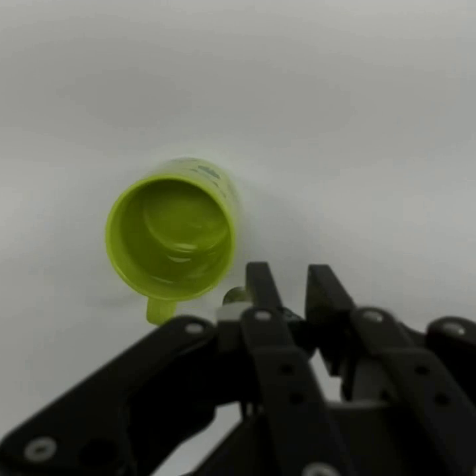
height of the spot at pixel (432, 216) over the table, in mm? Approximately 0 mm.
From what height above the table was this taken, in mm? Approximately 385 mm.
